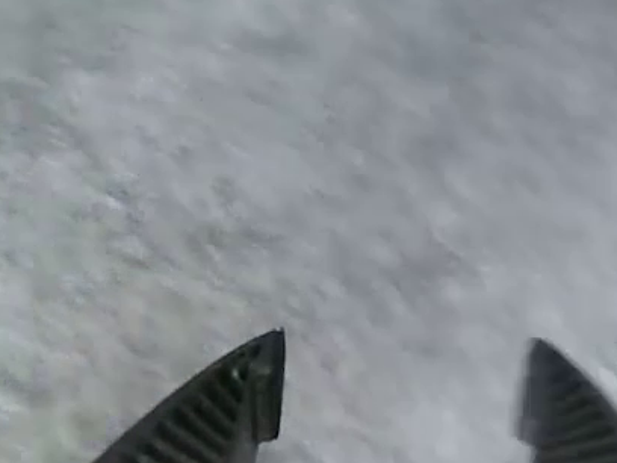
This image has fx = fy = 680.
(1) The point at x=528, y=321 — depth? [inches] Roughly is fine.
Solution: The camera is 8 in from the point at x=528, y=321.
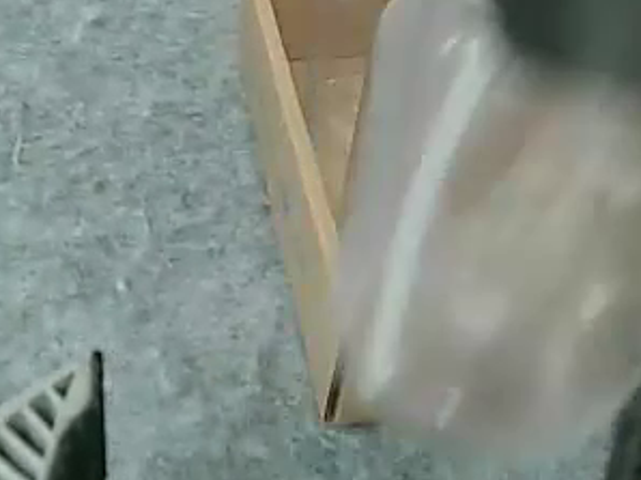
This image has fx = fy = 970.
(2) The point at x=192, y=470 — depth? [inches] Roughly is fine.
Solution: The camera is 11 in from the point at x=192, y=470.
